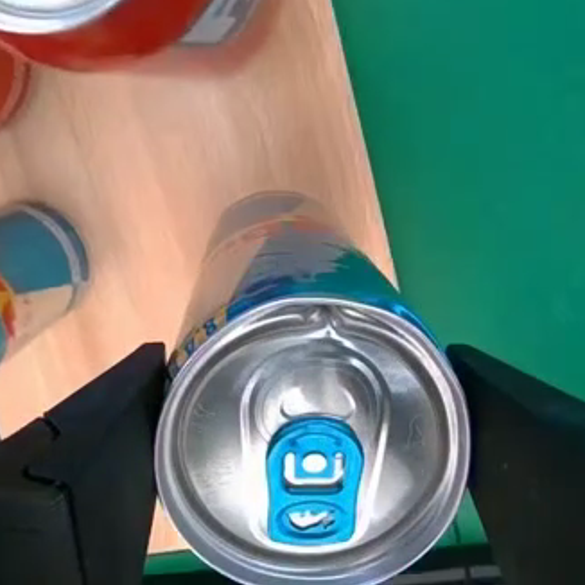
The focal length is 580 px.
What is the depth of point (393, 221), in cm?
28.5
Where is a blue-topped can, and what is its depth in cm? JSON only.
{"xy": [311, 456], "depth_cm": 8.7}
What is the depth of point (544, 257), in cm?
27.6
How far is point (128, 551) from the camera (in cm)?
7.6
